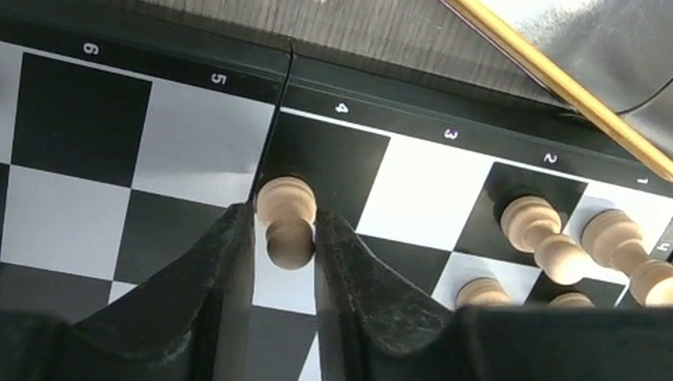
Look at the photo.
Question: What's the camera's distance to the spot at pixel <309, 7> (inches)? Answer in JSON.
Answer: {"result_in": 6.3}

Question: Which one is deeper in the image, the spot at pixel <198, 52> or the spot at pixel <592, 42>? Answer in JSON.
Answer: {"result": "spot at pixel <592, 42>"}

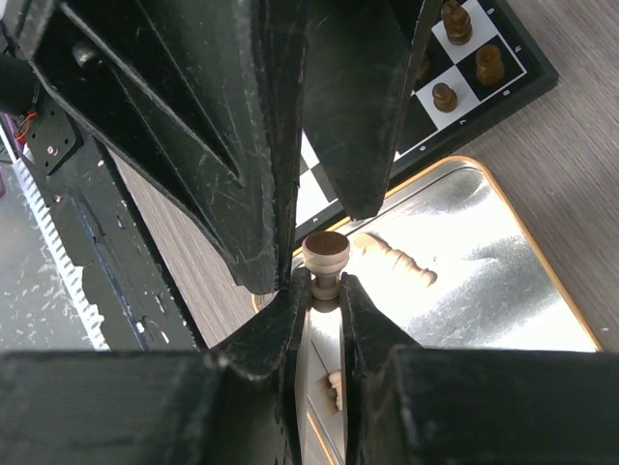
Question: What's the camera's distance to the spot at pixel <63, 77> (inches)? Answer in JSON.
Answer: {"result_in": 3.8}

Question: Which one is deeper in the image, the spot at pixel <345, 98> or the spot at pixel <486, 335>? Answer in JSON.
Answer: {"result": "spot at pixel <486, 335>"}

